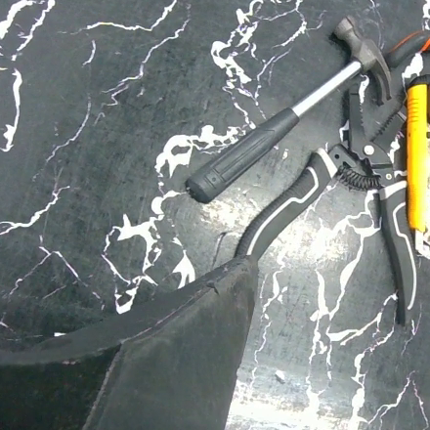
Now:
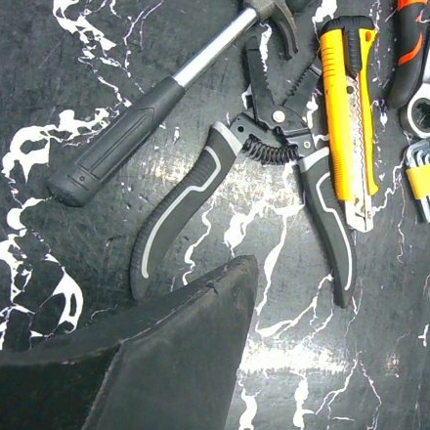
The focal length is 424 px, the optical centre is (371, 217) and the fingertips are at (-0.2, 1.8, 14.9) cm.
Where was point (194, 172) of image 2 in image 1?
[297, 186]
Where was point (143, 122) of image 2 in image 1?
[265, 141]
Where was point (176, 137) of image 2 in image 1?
[284, 157]
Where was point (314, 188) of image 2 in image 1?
[390, 214]
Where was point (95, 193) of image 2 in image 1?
[219, 193]
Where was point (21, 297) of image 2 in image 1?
[151, 270]
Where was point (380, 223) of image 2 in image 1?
out of view
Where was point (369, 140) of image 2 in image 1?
out of view
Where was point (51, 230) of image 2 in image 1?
[181, 218]
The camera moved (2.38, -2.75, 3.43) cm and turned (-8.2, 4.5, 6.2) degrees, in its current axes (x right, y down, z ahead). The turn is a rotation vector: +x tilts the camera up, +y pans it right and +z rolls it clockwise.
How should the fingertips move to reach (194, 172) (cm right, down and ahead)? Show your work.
Same point in image 1: (297, 186)
Lens distortion: small
Without the rotation = (297, 186) rotated by (8.2, -4.5, -6.2) degrees = (254, 133)
Parallax in x = 254 - 194 = 60 px
Pixels from centre = 254 - 371 = -117 px
Depth = (focal length * move right - pixels from centre * move ahead) / parallax = (424 * 2.38 - (-117) * 3.43) / 60 = (1009.12 - (-401.31)) / 60 = 1410.43 / 60 = 23.5 cm
Right of the camera = (x - centre x) * depth / focal length = (194 - 371) * 23.5 / 424 = -9.8 cm
Down from the camera = (y - centre y) * depth / focal length = (172 - 217) * 23.5 / 424 = -2.5 cm
Offset = (right, down, depth) - fingertips = (-9.8, -2.5, 23.5) - (-0.2, 1.8, 14.9) = (-9.6, -4.3, 8.6) cm
Is that point where the fingertips would close? no
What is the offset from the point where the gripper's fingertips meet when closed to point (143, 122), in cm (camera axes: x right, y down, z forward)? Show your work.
Same point in image 1: (265, 141)
Lens distortion: small
Without the rotation = (265, 141) rotated by (8.2, -4.5, -6.2) degrees = (213, 88)
Parallax in x = 213 - 143 = 70 px
Pixels from centre = 213 - 371 = -158 px
Depth = (focal length * move right - pixels from centre * move ahead) / parallax = (424 * 2.38 - (-158) * 3.43) / 70 = (1009.12 - (-541.94)) / 70 = 1551.06 / 70 = 22.2 cm
Right of the camera = (x - centre x) * depth / focal length = (143 - 371) * 22.2 / 424 = -11.9 cm
Down from the camera = (y - centre y) * depth / focal length = (122 - 217) * 22.2 / 424 = -5.0 cm
Offset = (right, down, depth) - fingertips = (-11.9, -5.0, 22.2) - (-0.2, 1.8, 14.9) = (-11.7, -6.8, 7.3) cm
Is that point where the fingertips would close? no
